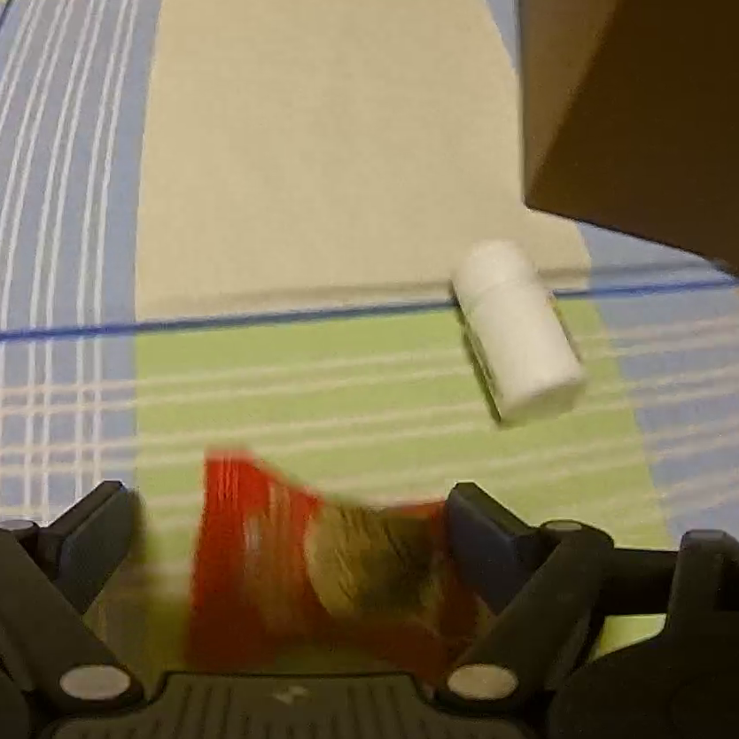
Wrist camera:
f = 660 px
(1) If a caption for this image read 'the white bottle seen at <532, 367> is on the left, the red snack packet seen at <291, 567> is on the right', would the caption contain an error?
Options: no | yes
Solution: yes
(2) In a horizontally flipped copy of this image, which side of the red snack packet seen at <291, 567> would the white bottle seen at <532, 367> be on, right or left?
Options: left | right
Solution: left
